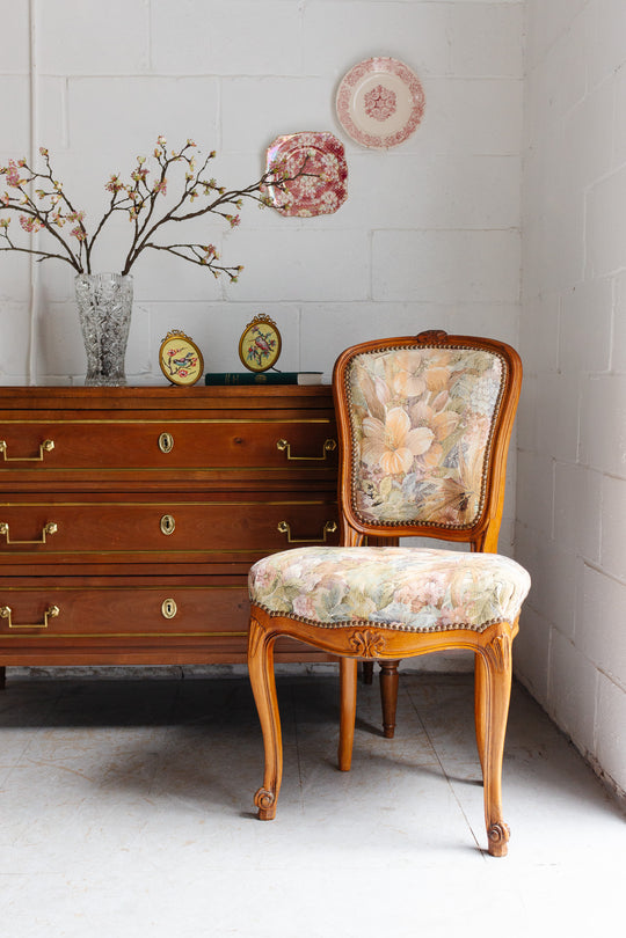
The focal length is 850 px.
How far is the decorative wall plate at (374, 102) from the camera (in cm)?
276.0
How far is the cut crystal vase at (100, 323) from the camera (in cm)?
244.7
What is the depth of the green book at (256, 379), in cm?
242.0
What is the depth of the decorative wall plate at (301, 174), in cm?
277.9
